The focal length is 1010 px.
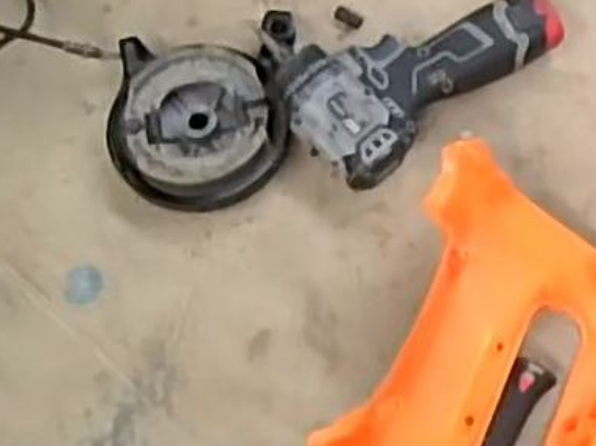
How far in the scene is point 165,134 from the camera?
2.431 feet

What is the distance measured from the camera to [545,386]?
637mm

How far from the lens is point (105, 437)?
68.1 cm

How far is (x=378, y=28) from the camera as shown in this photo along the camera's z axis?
768 mm

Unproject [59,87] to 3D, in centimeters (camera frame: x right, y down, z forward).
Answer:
(-17.1, -9.9, 76.5)

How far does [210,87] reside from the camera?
737mm

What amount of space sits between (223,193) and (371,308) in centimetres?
12.8

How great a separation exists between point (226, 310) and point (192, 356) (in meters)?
0.037

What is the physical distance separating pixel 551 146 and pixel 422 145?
0.305ft

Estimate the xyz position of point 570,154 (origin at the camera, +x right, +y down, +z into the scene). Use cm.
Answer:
(19.3, -4.8, 70.2)

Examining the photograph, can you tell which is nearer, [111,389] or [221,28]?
[111,389]

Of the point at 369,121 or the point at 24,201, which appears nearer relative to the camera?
the point at 369,121

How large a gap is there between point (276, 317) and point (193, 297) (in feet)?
0.190

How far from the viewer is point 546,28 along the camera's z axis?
0.693 meters

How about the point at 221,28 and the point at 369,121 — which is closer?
the point at 369,121

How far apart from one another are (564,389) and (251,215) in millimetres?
244

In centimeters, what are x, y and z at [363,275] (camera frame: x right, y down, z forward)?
(4.5, 3.6, 70.0)

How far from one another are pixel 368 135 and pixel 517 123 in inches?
4.64

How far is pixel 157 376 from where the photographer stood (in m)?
0.690

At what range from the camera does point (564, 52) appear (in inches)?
28.76

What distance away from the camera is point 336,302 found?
2.281 feet
